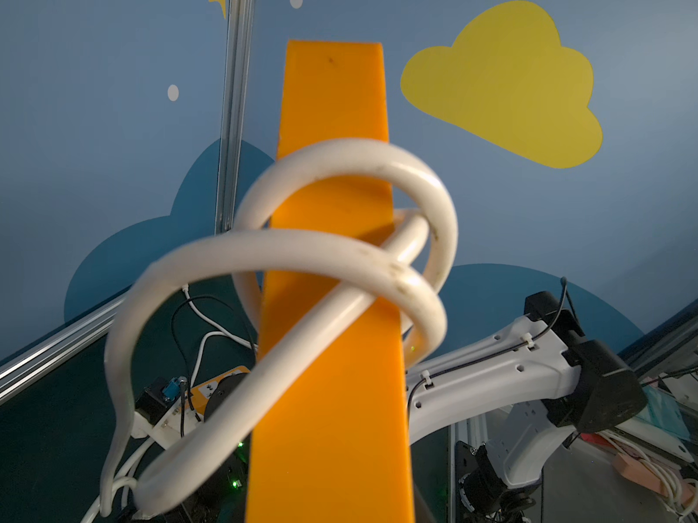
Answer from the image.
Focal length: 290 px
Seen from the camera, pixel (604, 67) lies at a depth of 504 mm.
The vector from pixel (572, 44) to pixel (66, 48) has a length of 693 mm.
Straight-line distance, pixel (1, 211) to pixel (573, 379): 653 mm.
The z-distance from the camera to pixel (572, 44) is 501 mm.
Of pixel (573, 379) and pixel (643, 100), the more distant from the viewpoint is pixel (643, 100).
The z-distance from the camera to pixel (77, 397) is 418 mm.
